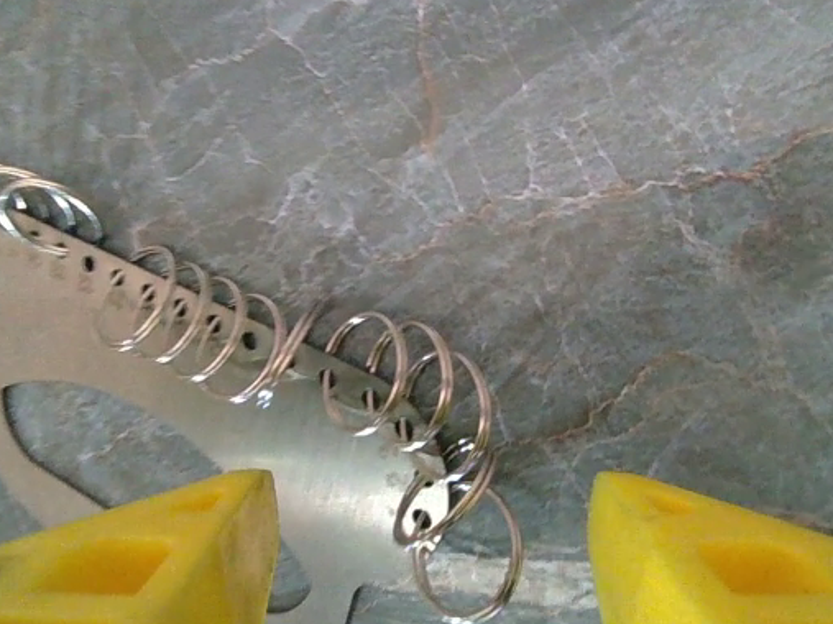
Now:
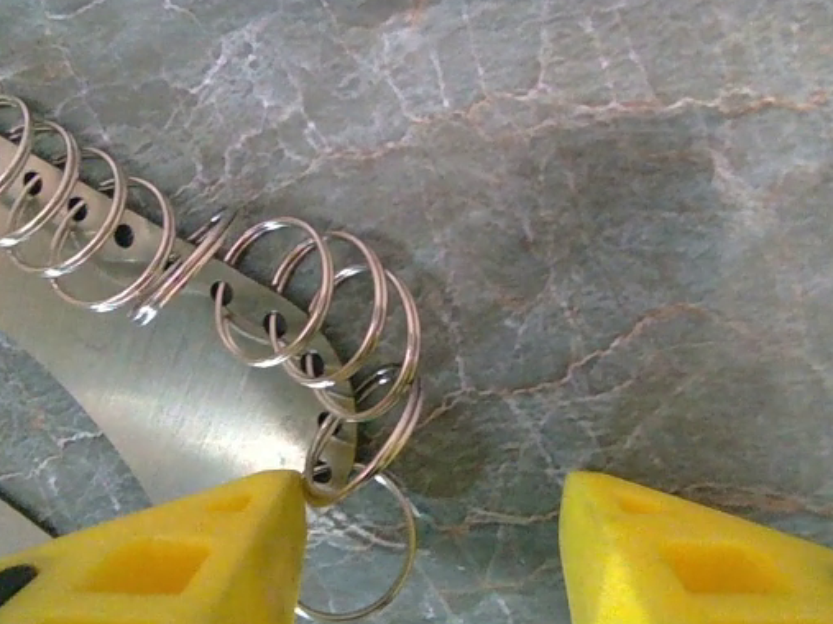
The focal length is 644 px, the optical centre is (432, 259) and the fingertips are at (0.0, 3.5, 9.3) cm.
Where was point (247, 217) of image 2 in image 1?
[322, 315]
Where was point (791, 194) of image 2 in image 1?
[751, 250]
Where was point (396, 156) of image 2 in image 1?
[428, 255]
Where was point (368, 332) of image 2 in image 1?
[440, 399]
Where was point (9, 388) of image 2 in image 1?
[162, 466]
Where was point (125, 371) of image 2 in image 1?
[262, 448]
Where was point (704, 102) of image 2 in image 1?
[664, 182]
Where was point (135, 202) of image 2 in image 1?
[254, 313]
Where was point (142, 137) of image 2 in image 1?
[240, 261]
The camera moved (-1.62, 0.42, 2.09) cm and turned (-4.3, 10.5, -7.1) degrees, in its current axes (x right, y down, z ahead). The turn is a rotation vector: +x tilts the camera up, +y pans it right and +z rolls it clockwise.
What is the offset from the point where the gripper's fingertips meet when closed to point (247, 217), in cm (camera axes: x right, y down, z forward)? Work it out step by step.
In image 1: (322, 315)
Lens distortion: small
With the camera's turn undone = (322, 315) rotated by (4.3, -10.5, 7.1) degrees = (192, 246)
Parallax in x = 192 - 247 = -55 px
Pixels from centre = 192 - 432 = -240 px
Depth = (focal length * move right - pixels from centre * move ahead) / parallax = (644 * (-1.62) - (-240) * 2.09) / (-55) = (-1043.28 - (-501.6)) / (-55) = -541.68 / (-55) = 9.8 cm
Right of the camera = (x - centre x) * depth / focal length = (247 - 432) * 9.8 / 644 = -2.8 cm
Down from the camera = (y - centre y) * depth / focal length = (217 - 259) * 9.8 / 644 = -0.6 cm
Offset = (right, down, depth) - fingertips = (-2.8, -0.6, 9.8) - (0.0, 3.5, 9.3) = (-2.8, -4.1, 0.5) cm
Between the fingers? no
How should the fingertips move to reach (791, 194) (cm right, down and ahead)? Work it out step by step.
In image 1: (751, 250)
Lens distortion: small
With the camera's turn undone = (751, 250) rotated by (4.3, -10.5, 7.1) degrees = (617, 234)
Parallax in x = 617 - 791 = -174 px
Pixels from centre = 617 - 432 = 185 px
Depth = (focal length * move right - pixels from centre * move ahead) / parallax = (644 * (-1.62) - 185 * 2.09) / (-174) = (-1043.28 - 386.65) / (-174) = -1429.93 / (-174) = 8.2 cm
Right of the camera = (x - centre x) * depth / focal length = (791 - 432) * 8.2 / 644 = 4.6 cm
Down from the camera = (y - centre y) * depth / focal length = (194 - 259) * 8.2 / 644 = -0.8 cm
Offset = (right, down, depth) - fingertips = (4.6, -0.8, 8.2) - (0.0, 3.5, 9.3) = (4.6, -4.3, -1.1) cm
Between the fingers? no
